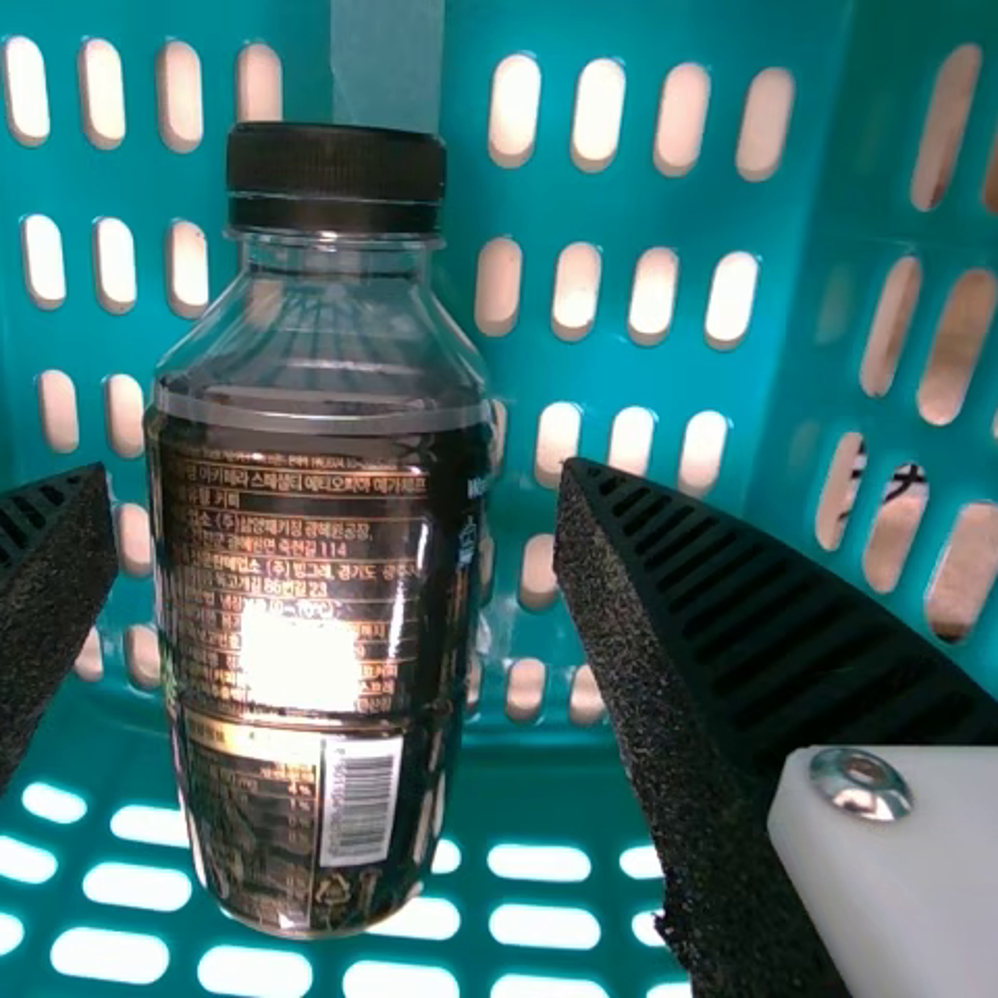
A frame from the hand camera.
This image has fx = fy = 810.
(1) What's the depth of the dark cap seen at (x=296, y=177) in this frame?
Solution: It's 13 centimeters away.
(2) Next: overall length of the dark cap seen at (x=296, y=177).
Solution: 4 centimeters.
